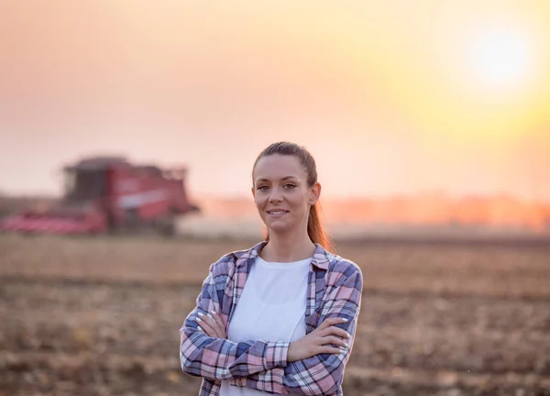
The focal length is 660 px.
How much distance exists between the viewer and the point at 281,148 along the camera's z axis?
111 inches

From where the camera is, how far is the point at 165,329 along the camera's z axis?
956 cm

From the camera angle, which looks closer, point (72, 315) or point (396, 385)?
point (396, 385)

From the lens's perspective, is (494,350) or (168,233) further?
(168,233)

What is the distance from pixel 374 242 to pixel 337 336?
2733 cm

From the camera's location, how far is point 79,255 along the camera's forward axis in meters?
20.8

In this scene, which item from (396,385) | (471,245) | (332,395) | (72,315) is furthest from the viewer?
(471,245)

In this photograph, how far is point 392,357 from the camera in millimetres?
7898

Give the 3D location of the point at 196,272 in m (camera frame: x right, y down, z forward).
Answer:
(-2.04, 1.95, 17.31)

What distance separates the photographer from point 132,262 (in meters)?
19.6

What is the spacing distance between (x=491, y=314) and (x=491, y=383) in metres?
4.79

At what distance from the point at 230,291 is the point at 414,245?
2602cm

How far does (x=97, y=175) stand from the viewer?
30.3 m

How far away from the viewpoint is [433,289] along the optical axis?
1423 cm

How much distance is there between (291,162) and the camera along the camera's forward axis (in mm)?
2801

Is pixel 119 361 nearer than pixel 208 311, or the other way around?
pixel 208 311

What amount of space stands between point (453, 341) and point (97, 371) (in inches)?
181

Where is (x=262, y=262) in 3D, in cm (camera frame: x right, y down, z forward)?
(-5, 28, 284)

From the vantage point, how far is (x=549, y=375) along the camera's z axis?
715cm

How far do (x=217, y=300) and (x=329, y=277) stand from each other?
0.49 metres

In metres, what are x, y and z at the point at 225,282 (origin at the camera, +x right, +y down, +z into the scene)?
(-0.21, 0.36, 2.84)

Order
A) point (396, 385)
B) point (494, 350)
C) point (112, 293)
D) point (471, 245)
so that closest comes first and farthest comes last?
1. point (396, 385)
2. point (494, 350)
3. point (112, 293)
4. point (471, 245)

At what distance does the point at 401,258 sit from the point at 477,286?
685 cm
